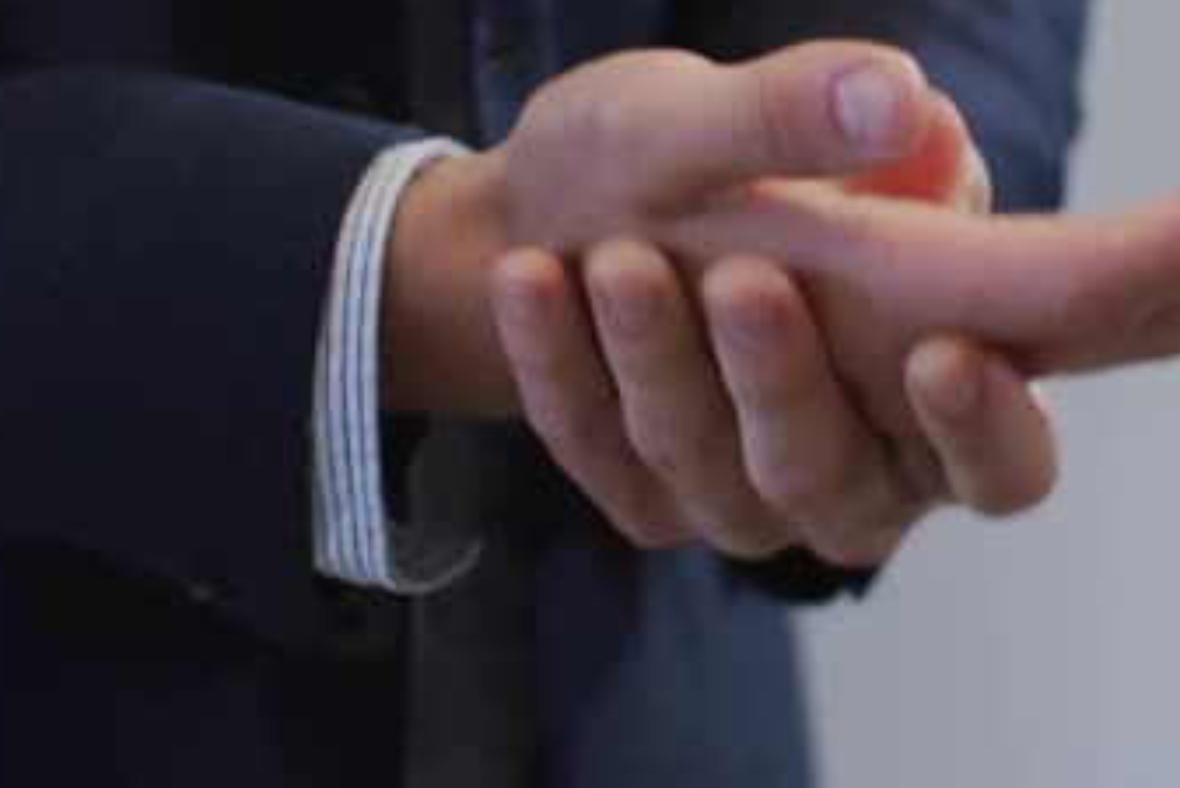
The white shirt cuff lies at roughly 75.5 cm from the camera.
